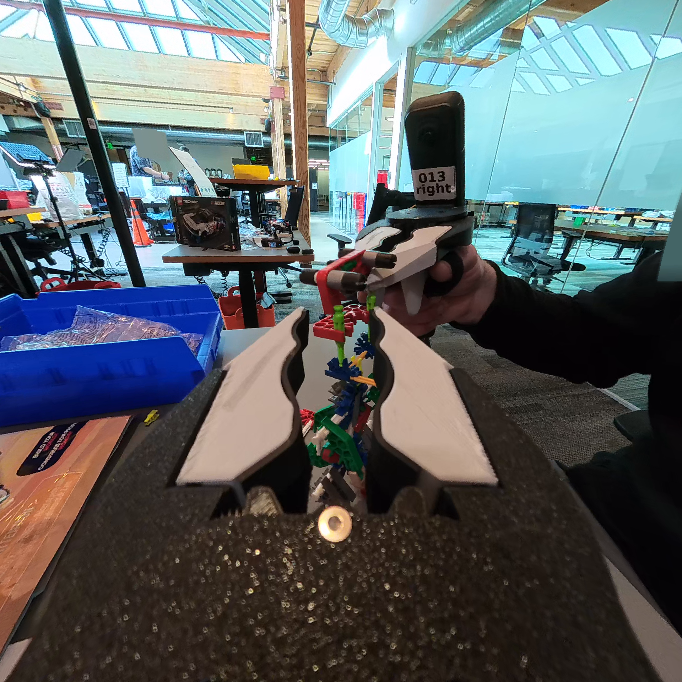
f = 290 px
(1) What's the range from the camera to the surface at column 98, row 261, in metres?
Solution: 2.863
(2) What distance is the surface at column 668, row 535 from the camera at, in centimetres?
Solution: 26.3
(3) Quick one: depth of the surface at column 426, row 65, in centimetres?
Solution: 333.8
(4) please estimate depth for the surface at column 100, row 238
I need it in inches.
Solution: 154.5
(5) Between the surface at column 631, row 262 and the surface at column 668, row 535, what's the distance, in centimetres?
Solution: 511.6
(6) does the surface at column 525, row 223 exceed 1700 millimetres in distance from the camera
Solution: yes
